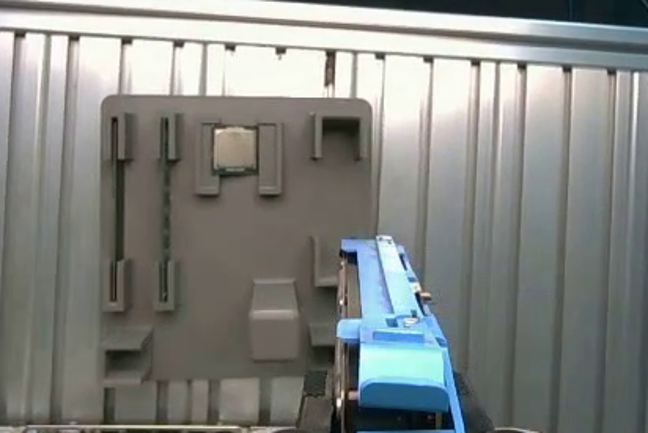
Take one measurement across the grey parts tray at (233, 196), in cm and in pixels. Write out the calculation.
Actual size ≈ 21.6 cm
Edges: (237, 98), (237, 377)
Size in pixels = 377 − 98 = 279 px
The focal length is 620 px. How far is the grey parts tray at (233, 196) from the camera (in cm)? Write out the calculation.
Depth = focal length × actual size / size in pixels = 620 × 21.6 / 279 = 48.0 cm
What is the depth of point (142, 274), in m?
0.469
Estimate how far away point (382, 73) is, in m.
0.509
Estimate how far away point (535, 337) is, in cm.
51.8
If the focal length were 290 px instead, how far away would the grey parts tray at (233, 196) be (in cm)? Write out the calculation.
Depth = focal length × actual size / size in pixels = 290 × 21.6 / 279 = 22.5 cm
